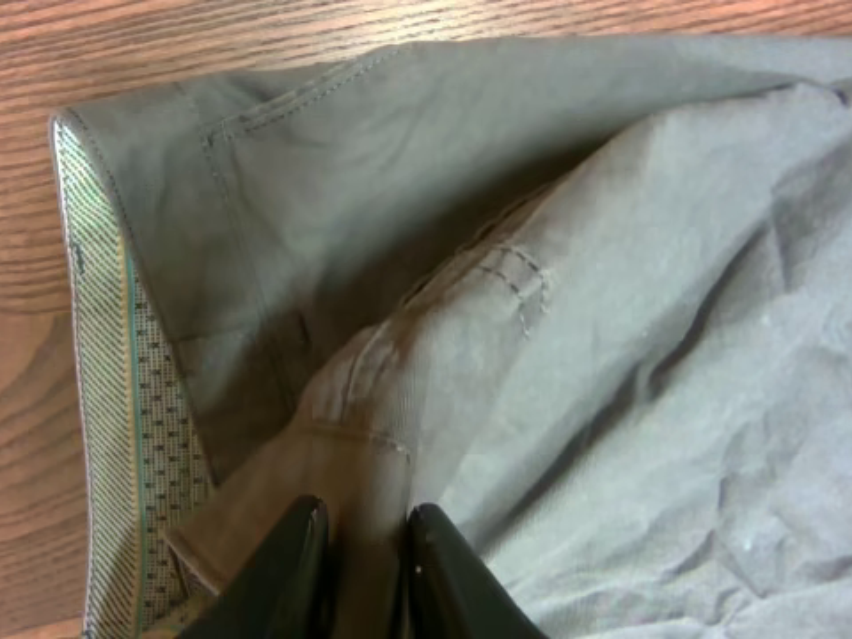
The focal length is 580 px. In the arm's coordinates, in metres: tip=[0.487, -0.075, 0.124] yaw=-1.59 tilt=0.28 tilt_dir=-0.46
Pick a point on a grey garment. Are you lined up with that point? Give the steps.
Grey garment: at (611, 345)
Going straight down, the gripper lands at: (329, 350)
Gap right in the picture ≈ 0.104 m
Gap up in the picture ≈ 0.002 m
Picture right, in the arm's axes = (cos(yaw), sin(yaw)) = (cos(-1.59), sin(-1.59)) = (-0.019, -1.000)
Picture up, in the arm's axes = (-sin(yaw), cos(yaw)) = (1.000, -0.019)
Move = gap right * picture right + gap up * picture up = 0.104 * (-0.019, -1.000) + 0.002 * (1.000, -0.019) = (0.000, -0.104) m
Goal = tip + move = (0.487, -0.075) + (0.000, -0.104) = (0.487, -0.179) m
Length of the move = sqrt(0.000^2 + (-0.104)^2) = 0.104 m
Lined up (within 0.02 m)? 0.104 >= 0.02, so no
